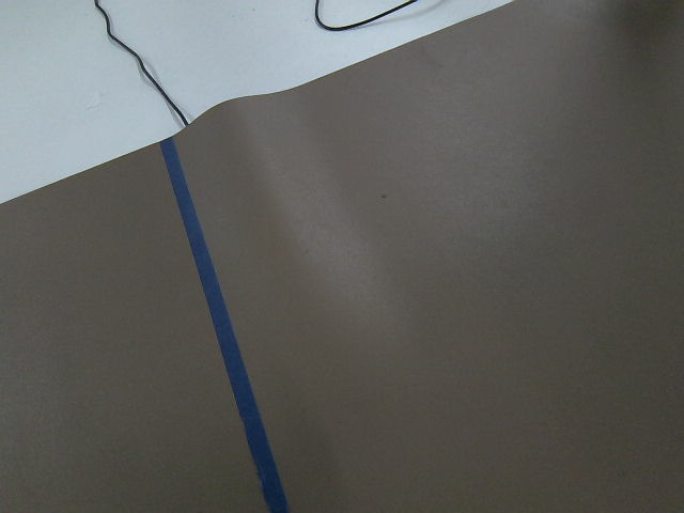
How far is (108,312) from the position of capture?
0.300 meters

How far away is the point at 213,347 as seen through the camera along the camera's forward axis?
11.08 inches

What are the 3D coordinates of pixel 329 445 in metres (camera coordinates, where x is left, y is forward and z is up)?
(0.006, 0.250, -0.093)

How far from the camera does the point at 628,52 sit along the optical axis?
0.341m

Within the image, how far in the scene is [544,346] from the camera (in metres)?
0.259

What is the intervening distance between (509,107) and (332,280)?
6.65 inches

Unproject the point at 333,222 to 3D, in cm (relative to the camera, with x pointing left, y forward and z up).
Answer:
(0.5, 30.9, 2.3)

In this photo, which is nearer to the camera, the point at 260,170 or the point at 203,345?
the point at 203,345

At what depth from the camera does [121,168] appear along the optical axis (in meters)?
0.351

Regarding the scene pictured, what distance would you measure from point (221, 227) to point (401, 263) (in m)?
0.117

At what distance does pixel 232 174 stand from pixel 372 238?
0.109 metres

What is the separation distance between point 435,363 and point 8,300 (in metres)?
0.267

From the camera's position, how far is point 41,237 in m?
0.332

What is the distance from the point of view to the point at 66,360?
29.0 cm

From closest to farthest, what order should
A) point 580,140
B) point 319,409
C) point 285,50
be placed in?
point 319,409 → point 580,140 → point 285,50

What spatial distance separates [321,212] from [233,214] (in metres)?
0.057

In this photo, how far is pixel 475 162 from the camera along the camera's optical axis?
31.6cm

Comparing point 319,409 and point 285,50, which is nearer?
point 319,409

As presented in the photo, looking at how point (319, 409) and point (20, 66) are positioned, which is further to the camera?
point (20, 66)

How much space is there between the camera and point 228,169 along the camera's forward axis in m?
0.338

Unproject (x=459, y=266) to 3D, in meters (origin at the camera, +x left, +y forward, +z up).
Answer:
(-0.067, 0.285, -0.004)

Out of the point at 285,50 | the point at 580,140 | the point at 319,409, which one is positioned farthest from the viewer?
the point at 285,50

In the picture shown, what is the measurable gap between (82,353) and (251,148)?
0.168m
